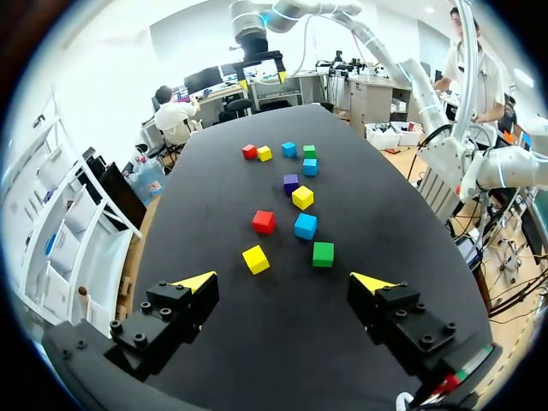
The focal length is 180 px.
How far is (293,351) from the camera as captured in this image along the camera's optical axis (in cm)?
18.9

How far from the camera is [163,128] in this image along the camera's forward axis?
163.3 cm

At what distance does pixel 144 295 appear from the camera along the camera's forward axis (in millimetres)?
257

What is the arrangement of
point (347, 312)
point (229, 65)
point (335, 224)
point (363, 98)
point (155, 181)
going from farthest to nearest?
point (229, 65) → point (155, 181) → point (363, 98) → point (335, 224) → point (347, 312)

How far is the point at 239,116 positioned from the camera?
2159 mm

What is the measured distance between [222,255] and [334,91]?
2.88 meters

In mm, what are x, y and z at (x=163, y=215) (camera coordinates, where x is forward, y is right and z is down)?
(410, -318, 16)

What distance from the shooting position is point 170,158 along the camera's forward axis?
6.988 ft

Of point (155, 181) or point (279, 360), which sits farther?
point (155, 181)

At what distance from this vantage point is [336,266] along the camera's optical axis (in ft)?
0.88

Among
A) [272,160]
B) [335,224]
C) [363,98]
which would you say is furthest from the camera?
[363,98]

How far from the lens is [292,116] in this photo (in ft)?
2.38

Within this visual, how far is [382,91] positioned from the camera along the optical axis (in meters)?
1.50

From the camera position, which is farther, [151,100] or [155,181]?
[151,100]

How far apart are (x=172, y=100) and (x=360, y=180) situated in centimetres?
224.7

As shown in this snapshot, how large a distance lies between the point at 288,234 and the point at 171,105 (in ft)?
7.08

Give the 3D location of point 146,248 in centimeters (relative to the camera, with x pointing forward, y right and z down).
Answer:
(34.0, -32.9, 9.5)

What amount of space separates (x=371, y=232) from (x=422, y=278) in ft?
0.43

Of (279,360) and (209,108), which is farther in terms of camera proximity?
(209,108)

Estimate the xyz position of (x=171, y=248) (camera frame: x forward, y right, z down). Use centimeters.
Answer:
(33.2, -24.0, 8.5)

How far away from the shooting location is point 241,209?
38.3 centimetres

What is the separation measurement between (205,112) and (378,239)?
313.5cm

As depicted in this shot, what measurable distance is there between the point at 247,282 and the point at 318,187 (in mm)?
248
